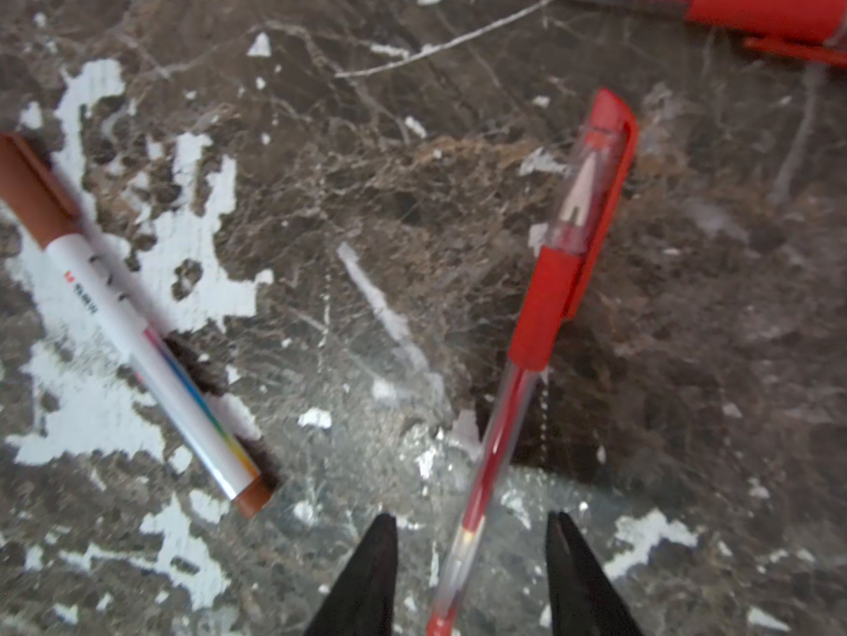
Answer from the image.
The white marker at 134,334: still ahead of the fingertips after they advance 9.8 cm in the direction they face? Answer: No
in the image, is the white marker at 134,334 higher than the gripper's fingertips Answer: Yes.
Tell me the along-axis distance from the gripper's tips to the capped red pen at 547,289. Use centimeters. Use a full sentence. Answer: Along where the gripper points, the separation between its tips and the capped red pen at 547,289 is 2.8 cm.
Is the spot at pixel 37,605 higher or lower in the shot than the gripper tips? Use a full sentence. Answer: In the shot, the spot at pixel 37,605 appears lower than the gripper tips.
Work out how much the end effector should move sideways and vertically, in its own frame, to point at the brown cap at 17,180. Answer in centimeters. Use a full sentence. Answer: To center the brown cap at 17,180 on the tool axis, the gripper moves 13.8 cm left and 5.0 cm up.
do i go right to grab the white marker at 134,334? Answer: No
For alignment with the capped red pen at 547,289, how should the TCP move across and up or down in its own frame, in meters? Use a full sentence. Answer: To line the gripper up with the capped red pen at 547,289 in its own frame, it should move 0.021 m right and 0.035 m up.
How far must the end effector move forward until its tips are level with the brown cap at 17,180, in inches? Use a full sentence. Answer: In the gripper's forward direction, the gap from the tips to the brown cap at 17,180 measures 2.6 in.
